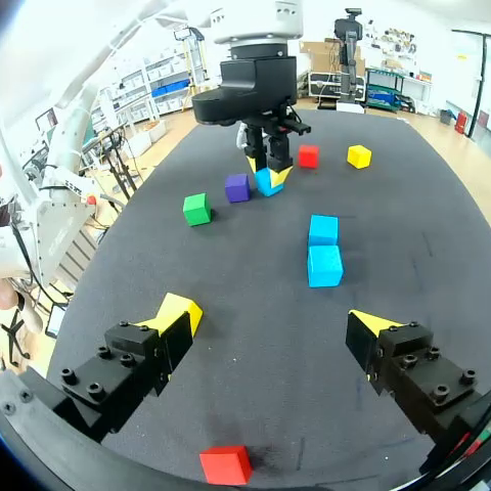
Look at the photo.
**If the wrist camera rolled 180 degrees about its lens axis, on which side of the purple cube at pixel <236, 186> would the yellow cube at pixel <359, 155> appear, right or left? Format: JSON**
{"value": "left"}

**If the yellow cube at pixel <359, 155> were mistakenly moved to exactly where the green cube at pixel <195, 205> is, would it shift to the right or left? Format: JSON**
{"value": "left"}

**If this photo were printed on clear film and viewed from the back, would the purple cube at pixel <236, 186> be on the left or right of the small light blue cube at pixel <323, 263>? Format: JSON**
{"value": "right"}

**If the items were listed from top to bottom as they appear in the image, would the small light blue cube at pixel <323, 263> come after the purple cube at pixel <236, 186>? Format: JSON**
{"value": "yes"}

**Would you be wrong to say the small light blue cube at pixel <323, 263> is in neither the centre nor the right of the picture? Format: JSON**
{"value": "yes"}

